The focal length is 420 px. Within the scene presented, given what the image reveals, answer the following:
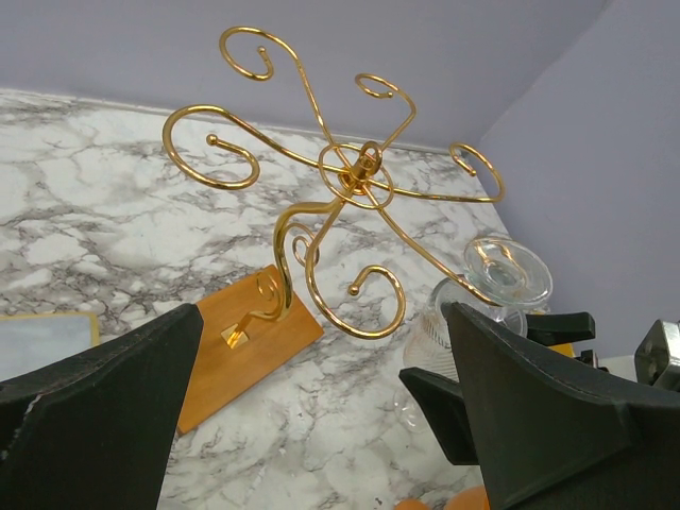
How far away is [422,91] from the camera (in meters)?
0.819

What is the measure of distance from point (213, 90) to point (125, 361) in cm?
66.6

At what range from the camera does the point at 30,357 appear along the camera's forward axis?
399 millimetres

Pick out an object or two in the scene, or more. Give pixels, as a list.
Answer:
- wine glass rack (361, 175)

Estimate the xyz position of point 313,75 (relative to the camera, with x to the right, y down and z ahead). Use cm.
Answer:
(-5.0, -31.4, 70.6)

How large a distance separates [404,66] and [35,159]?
59.3 centimetres

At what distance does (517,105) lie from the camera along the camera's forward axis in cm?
93.7

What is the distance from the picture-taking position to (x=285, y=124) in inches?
30.65

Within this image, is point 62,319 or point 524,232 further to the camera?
point 524,232

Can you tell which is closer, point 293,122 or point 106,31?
point 106,31

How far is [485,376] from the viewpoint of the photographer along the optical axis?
0.113 metres

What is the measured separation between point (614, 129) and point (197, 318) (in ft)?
2.862

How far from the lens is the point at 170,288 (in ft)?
1.684

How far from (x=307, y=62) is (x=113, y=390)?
0.683 metres

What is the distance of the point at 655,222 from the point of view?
718 mm

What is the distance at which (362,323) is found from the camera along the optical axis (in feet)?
2.029

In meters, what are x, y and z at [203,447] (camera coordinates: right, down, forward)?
(-0.149, 0.199, 0.439)

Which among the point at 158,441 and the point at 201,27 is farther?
the point at 201,27
